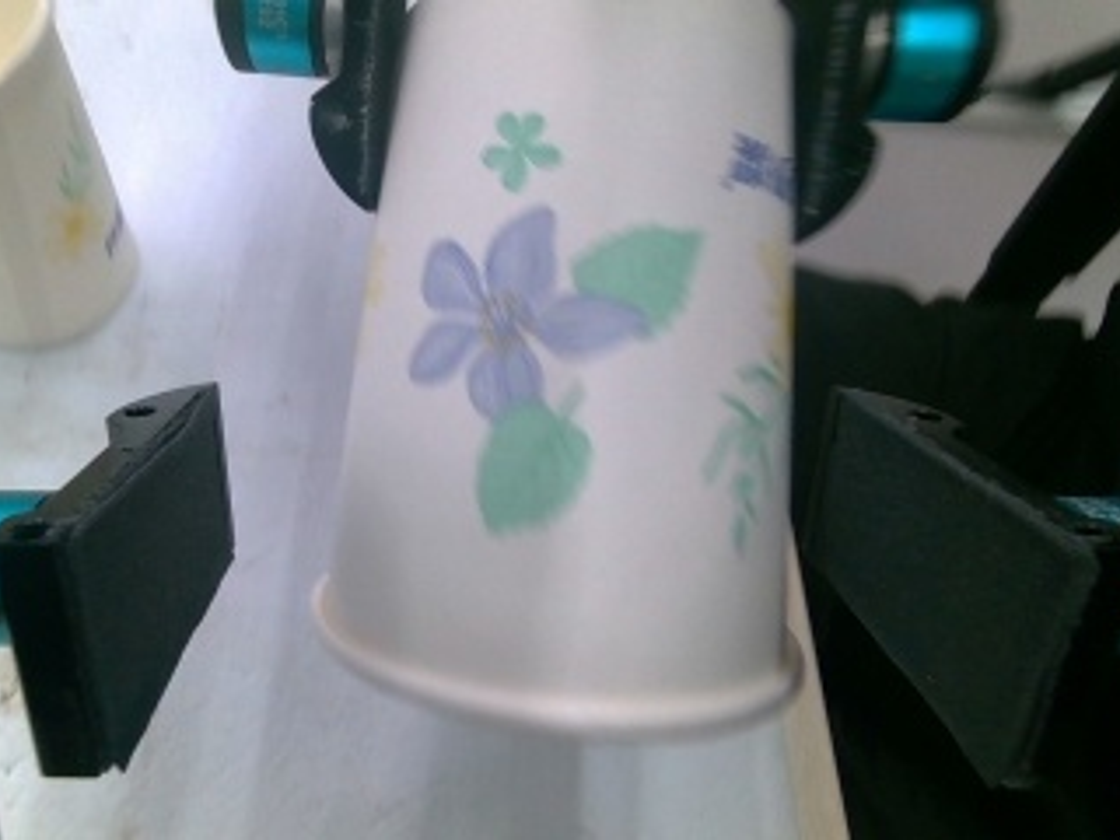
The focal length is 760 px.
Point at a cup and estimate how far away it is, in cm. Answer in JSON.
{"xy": [568, 383], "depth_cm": 8.2}
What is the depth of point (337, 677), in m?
0.173
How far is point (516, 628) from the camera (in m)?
0.081
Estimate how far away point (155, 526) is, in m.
0.085
